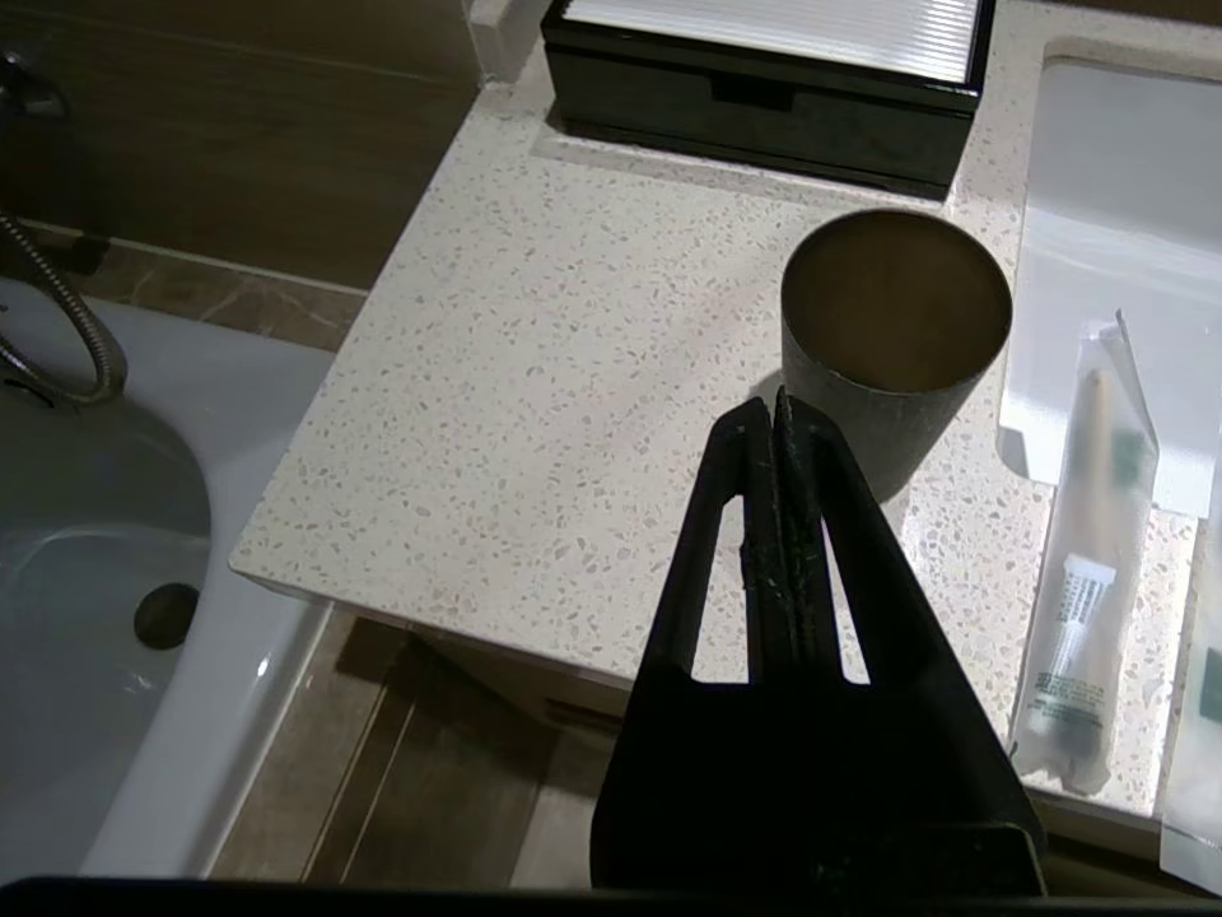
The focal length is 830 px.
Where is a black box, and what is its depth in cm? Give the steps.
Position in the image: (842, 122)
Edge pixels: (556, 99), (978, 99)
Apparent span = 978 - 556 = 422 px
Physical span ≈ 22.0 cm
Distance = focal length × physical span / apparent span = 830 × 22.0 / 422 = 43.3 cm
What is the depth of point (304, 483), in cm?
38.5
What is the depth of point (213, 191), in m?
0.689
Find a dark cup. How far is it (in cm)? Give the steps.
Position in the image: (899, 310)
Edge pixels: (785, 269), (966, 397)
Apparent span = √((966 - 785)² + (397 - 269)²) = 222 px
Physical span ≈ 7.6 cm
Distance = focal length × physical span / apparent span = 830 × 7.6 / 222 = 28.4 cm
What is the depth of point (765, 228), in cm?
44.0
